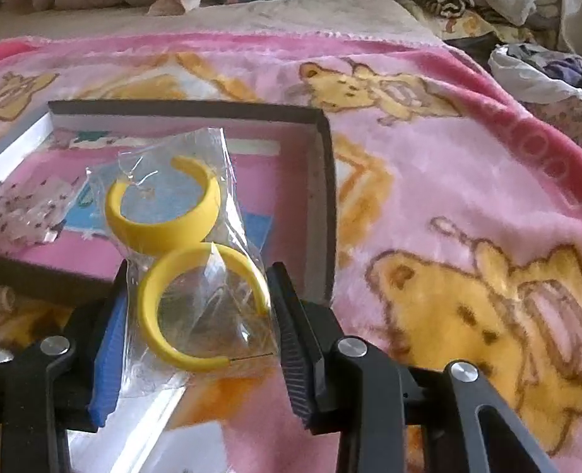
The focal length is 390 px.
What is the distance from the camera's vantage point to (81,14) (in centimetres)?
101.1

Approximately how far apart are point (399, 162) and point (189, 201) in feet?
0.93

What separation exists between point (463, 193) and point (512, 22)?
1.44 meters

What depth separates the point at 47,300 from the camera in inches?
8.12

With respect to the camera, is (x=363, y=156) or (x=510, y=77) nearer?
(x=363, y=156)

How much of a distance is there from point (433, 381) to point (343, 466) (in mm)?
33

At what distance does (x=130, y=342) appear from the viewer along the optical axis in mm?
96

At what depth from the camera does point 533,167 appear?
1.177ft

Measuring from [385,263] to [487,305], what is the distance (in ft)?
0.26

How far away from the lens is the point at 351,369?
79 millimetres

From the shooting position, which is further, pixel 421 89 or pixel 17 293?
pixel 421 89

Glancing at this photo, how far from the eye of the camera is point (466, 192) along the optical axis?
325mm

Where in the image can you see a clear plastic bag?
(187, 259)

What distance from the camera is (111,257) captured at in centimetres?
24.4

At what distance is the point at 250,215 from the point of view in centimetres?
25.0

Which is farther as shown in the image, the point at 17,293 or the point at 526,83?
the point at 526,83

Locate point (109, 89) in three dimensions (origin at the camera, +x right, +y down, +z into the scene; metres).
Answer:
(-0.244, -0.199, 0.459)

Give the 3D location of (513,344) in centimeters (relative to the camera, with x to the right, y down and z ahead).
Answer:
(14.1, 7.1, 20.7)
